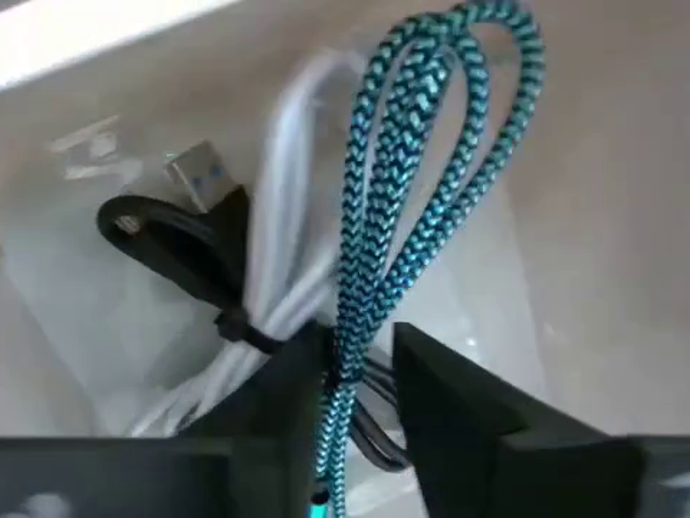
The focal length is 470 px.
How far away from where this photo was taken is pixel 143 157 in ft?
0.412

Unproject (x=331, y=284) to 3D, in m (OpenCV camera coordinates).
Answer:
(-0.003, 0.005, 0.101)

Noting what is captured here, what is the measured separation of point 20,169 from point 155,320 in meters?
0.054

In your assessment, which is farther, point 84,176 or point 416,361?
point 84,176

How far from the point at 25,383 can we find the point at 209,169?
0.078 meters

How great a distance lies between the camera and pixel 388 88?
0.082 metres

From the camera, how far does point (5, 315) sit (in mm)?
116

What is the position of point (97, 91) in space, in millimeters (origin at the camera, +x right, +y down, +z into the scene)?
(-67, -45, 120)

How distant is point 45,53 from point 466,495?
133 mm

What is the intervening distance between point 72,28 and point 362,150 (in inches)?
3.42

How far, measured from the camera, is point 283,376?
0.250 feet

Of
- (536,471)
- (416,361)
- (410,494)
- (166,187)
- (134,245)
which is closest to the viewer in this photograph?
(536,471)

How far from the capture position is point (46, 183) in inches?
4.54

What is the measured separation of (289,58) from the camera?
0.143 metres

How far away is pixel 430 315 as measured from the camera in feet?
0.616

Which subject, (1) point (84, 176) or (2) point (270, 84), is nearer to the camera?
(1) point (84, 176)

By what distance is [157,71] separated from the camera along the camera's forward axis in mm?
126

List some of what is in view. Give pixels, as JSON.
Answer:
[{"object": "teal cable", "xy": [420, 173]}, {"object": "white-grey cable", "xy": [283, 216]}]
